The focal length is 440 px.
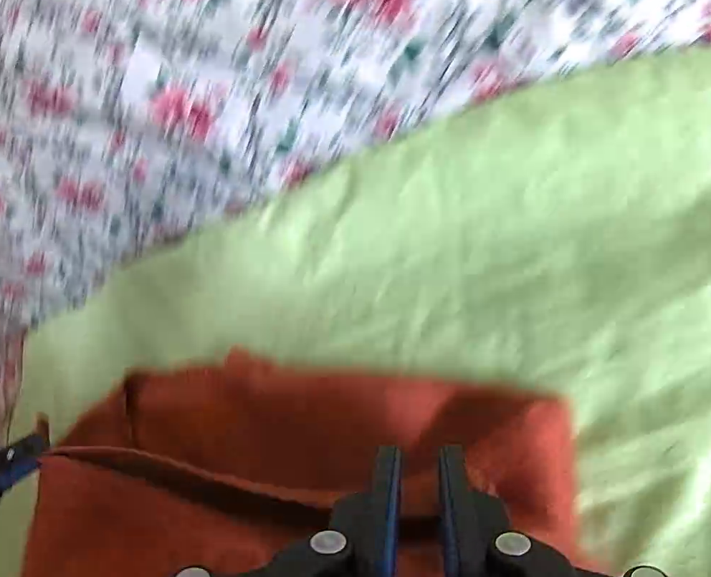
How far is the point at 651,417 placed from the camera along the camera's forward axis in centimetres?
13.3

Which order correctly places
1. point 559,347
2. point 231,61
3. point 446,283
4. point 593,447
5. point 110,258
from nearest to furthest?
point 593,447 → point 559,347 → point 446,283 → point 231,61 → point 110,258

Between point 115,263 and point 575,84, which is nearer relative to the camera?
point 575,84

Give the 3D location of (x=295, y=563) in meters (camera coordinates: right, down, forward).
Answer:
(-0.012, 0.046, 0.064)

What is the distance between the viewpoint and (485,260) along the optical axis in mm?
216

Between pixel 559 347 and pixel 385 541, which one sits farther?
pixel 559 347

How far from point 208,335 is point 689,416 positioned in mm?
315

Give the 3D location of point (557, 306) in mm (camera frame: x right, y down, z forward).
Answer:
(89, 7, 179)

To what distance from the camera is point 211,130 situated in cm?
33.0

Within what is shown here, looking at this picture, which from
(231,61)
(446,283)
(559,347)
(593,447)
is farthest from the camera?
(231,61)

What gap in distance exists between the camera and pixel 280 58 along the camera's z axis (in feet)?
0.92

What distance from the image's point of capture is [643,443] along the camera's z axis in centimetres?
13.0

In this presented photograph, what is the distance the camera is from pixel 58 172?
35.9 centimetres

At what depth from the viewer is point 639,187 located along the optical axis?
0.18 metres

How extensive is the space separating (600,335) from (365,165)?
203 millimetres

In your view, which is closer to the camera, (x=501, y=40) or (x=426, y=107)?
(x=501, y=40)

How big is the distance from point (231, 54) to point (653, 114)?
279mm

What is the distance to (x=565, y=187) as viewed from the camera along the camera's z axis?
0.21m

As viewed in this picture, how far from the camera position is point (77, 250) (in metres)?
0.45

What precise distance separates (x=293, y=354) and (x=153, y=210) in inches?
9.46

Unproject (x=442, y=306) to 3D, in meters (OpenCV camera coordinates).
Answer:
(0.044, 0.009, 0.222)

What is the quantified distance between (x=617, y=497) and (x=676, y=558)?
0.04m

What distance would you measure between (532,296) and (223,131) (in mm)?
270
